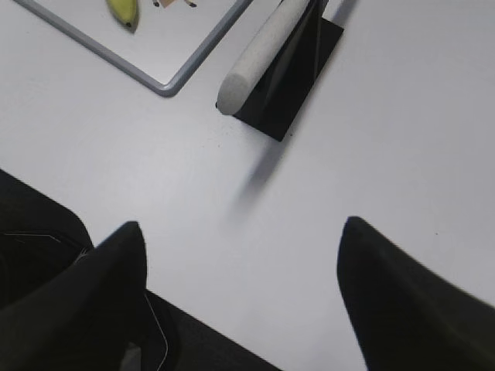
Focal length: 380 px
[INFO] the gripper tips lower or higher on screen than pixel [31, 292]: higher
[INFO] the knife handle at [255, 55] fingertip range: 15.8 centimeters
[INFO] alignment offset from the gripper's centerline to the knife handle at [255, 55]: right by 1.0 centimeters; up by 4.0 centimeters
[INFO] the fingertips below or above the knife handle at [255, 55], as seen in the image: below
